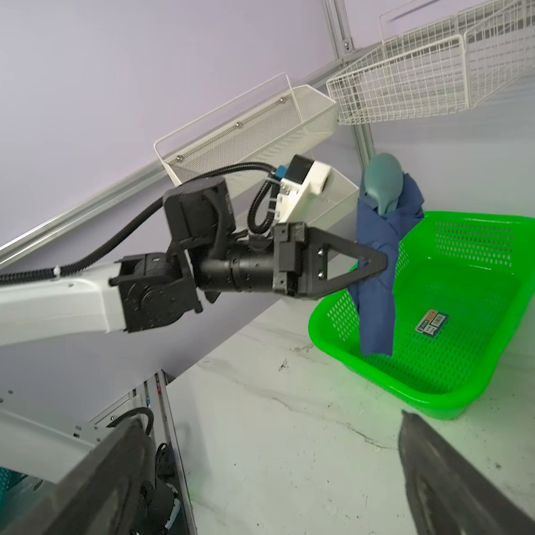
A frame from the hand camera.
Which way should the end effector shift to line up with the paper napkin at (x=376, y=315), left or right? right
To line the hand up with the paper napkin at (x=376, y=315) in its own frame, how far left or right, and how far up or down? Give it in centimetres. right by 10.6, down by 8.3
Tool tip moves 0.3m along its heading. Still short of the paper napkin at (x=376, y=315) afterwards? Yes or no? No
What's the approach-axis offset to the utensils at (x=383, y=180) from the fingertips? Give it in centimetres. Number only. 23.6
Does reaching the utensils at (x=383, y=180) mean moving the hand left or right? right
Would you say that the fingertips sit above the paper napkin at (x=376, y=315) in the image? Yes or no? No
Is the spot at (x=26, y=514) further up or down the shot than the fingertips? Down
